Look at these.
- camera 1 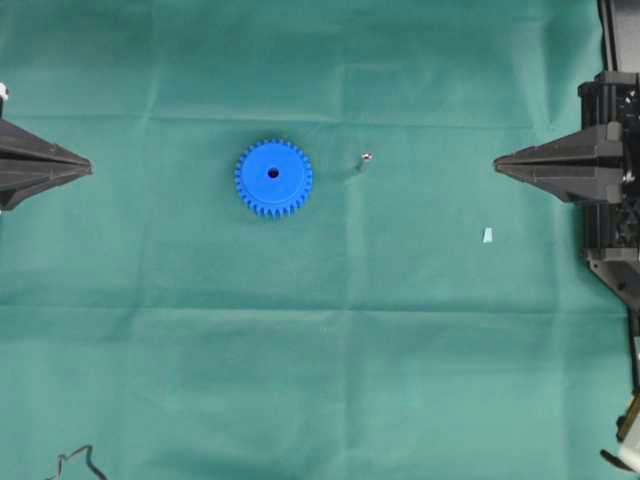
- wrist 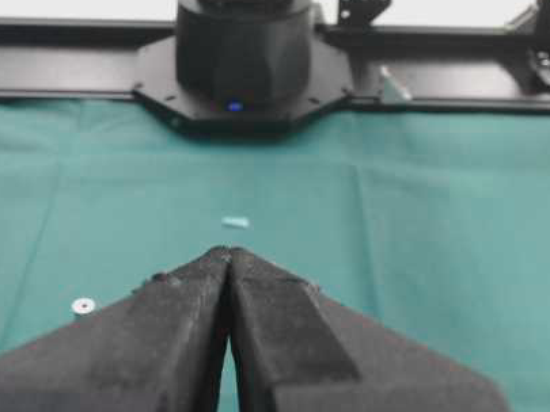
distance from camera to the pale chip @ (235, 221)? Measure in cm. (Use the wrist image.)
62 cm
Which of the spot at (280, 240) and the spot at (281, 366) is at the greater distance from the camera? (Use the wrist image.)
the spot at (280, 240)
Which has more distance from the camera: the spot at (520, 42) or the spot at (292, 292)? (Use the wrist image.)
the spot at (520, 42)
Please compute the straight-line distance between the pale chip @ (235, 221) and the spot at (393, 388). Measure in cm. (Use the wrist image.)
56 cm
